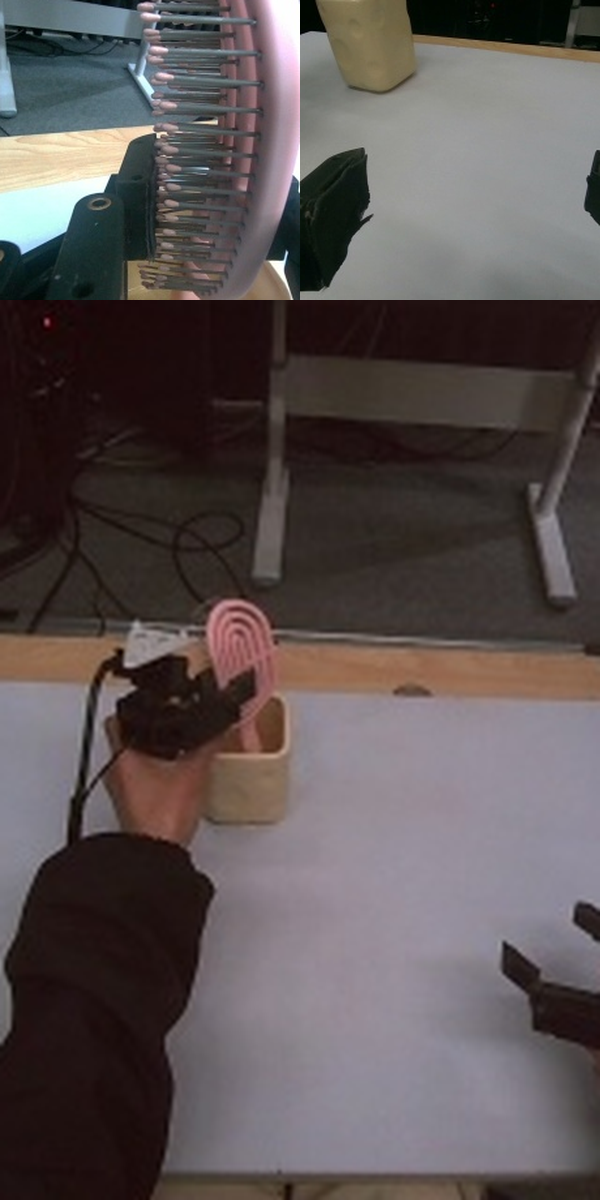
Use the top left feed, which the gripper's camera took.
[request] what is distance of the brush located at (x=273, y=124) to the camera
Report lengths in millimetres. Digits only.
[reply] 65
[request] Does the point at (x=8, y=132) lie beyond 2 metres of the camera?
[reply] no
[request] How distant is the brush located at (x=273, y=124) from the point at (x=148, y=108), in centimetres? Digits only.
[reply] 150.7
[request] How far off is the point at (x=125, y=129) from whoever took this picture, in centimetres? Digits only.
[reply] 39.4
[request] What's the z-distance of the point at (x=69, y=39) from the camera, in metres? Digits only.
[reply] 1.960
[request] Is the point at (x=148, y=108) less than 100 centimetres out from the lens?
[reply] no
